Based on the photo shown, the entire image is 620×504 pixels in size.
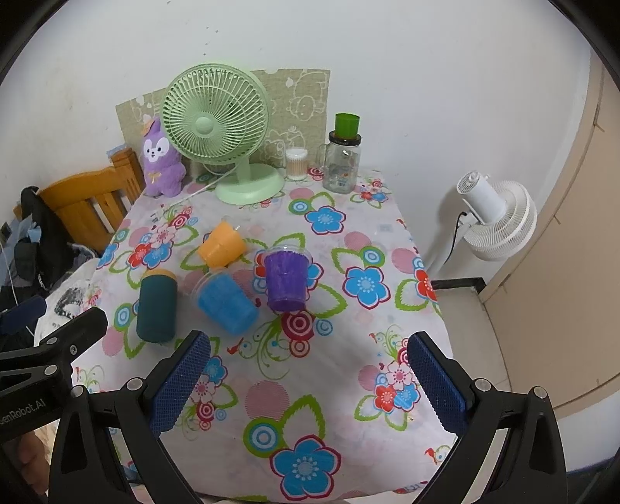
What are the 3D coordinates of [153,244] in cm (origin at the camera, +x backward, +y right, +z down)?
(-44.8, -34.3, -4.7)

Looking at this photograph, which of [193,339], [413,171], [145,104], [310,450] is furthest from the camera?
[413,171]

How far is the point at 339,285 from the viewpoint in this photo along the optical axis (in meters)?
0.392

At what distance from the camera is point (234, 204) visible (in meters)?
0.527

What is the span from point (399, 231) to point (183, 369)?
48.5cm

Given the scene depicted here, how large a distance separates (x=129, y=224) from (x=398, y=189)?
0.812 m

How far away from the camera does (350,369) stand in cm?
30.4

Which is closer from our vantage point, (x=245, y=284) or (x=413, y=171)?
(x=245, y=284)

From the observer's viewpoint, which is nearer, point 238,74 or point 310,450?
point 310,450

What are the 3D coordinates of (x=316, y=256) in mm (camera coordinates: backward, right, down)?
(-431, 15, -16)

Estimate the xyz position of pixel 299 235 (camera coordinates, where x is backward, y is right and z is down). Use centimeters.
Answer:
(-46.4, -1.7, -5.7)

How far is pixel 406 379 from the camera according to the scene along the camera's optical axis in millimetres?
291

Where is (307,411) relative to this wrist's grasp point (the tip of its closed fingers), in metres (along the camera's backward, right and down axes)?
(-0.137, -0.002, 0.153)

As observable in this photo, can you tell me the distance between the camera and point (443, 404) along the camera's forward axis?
0.224ft

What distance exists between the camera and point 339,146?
18.48 inches

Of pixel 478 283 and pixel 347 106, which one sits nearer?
pixel 347 106

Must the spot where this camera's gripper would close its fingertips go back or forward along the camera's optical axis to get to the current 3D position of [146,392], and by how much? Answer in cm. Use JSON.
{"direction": "back", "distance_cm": 6.9}

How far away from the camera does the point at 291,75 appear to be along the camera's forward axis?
44.3cm

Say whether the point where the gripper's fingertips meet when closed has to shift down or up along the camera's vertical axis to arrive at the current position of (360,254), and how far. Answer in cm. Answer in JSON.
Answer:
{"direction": "up", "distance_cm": 5.5}

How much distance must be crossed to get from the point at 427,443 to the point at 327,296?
0.278 meters

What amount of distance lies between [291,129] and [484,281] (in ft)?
4.709

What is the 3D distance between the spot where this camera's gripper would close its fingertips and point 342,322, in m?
0.232

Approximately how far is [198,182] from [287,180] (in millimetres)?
258

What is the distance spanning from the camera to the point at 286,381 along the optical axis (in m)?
0.292

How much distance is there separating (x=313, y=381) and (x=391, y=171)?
638 mm

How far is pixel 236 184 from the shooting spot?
54.4 centimetres

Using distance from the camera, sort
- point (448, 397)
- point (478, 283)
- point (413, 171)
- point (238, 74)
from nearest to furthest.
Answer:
point (448, 397), point (238, 74), point (413, 171), point (478, 283)
